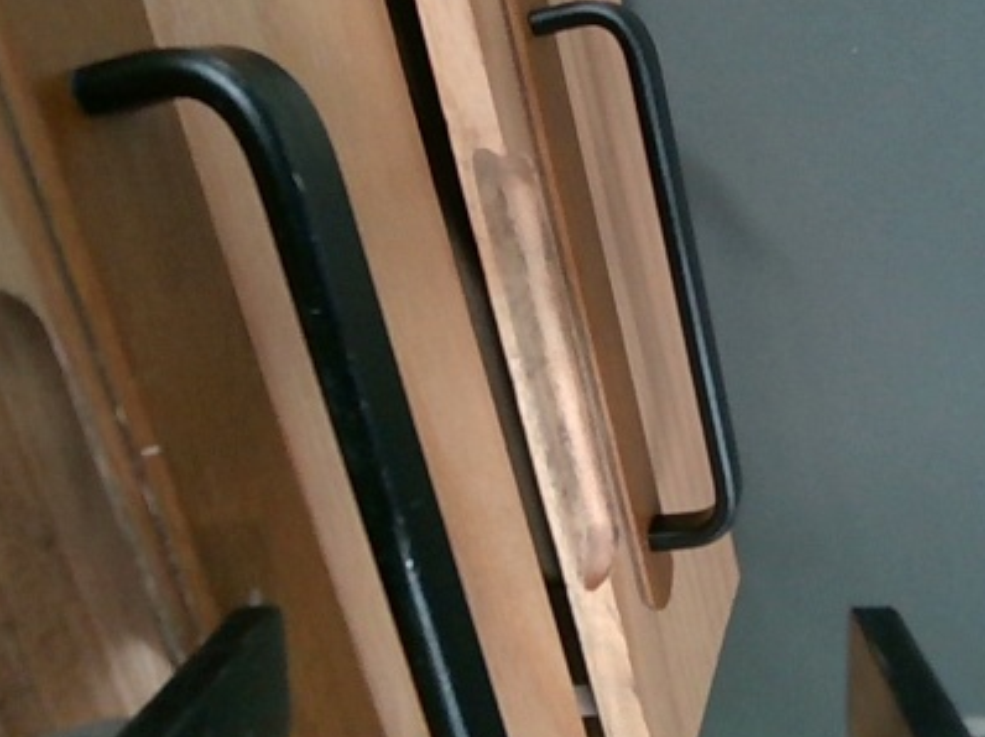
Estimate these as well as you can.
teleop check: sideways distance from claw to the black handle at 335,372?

Left: 0.030 metres

